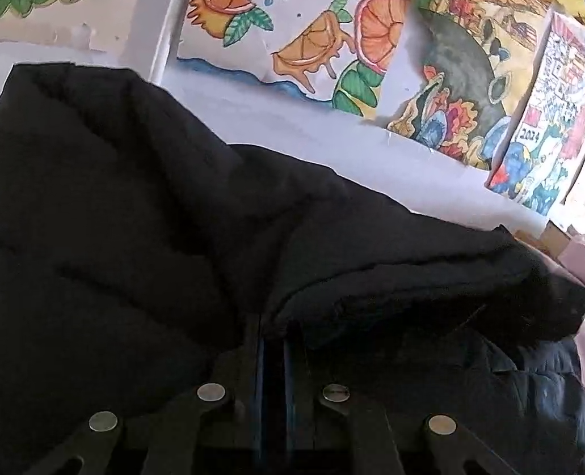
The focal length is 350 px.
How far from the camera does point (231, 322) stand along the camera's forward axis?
0.462ft

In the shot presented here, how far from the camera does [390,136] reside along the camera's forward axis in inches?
18.34

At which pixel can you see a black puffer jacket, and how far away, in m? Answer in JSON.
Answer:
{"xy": [97, 236], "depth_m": 0.133}

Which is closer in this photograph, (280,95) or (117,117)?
(117,117)

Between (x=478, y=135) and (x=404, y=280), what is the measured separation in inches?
19.45

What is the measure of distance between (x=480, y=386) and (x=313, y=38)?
0.382 meters

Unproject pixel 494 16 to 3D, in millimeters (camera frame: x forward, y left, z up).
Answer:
(379, -314, 331)

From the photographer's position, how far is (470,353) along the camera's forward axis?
18.1 centimetres

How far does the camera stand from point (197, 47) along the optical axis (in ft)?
1.100

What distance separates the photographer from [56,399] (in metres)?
0.084

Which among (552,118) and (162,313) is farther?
(552,118)

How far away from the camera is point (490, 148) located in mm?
516

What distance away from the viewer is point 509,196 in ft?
1.925

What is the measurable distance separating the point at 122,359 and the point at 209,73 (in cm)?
34.7

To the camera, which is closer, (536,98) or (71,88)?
(71,88)

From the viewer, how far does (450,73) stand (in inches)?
16.70

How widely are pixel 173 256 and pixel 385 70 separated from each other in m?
0.391

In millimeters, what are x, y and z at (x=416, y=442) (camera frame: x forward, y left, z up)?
(63, -28, -45)
